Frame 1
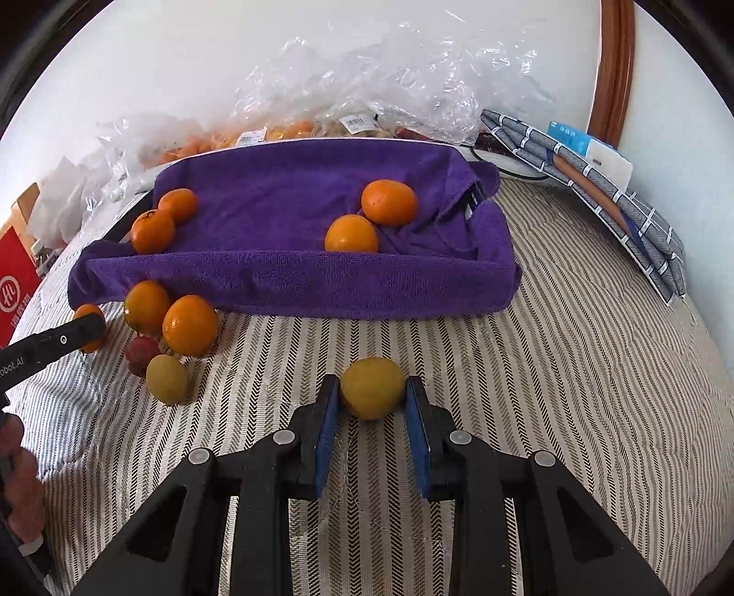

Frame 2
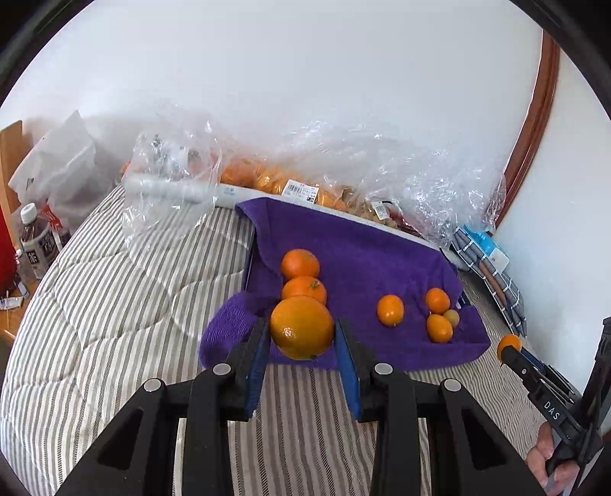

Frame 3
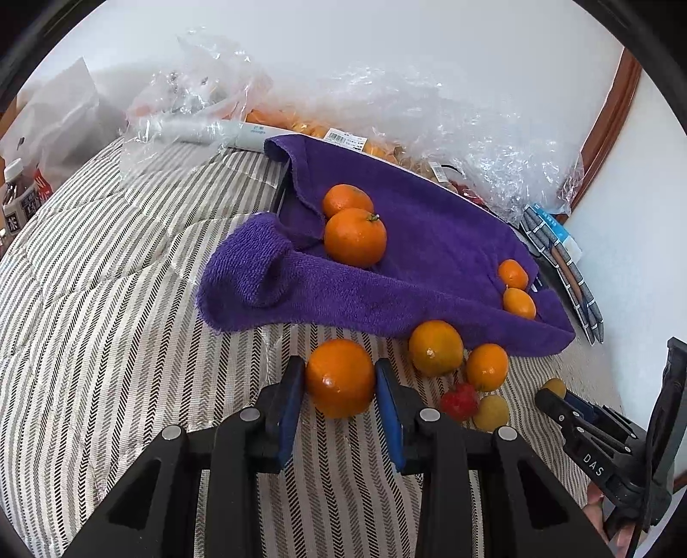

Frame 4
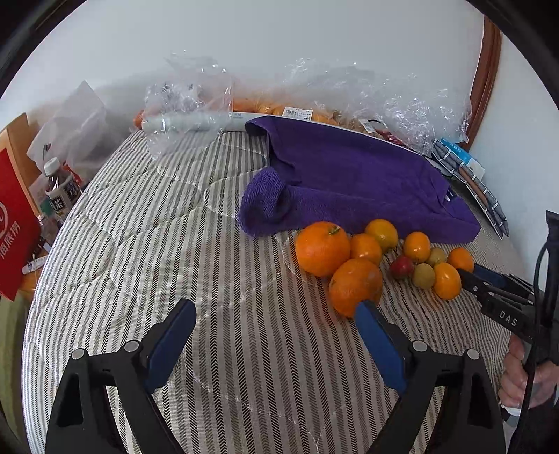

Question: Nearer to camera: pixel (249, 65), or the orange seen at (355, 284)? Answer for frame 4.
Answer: That would be the orange seen at (355, 284).

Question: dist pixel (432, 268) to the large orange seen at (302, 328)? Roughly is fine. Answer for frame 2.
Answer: ~13 inches

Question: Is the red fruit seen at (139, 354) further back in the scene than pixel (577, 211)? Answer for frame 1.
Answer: no

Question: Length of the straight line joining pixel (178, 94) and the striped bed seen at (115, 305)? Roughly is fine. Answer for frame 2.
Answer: My estimate is 16 inches.

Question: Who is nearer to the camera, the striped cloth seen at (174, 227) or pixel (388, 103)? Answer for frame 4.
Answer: Should be the striped cloth seen at (174, 227).

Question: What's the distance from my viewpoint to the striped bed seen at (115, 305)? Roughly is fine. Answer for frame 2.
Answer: Around 6 inches.

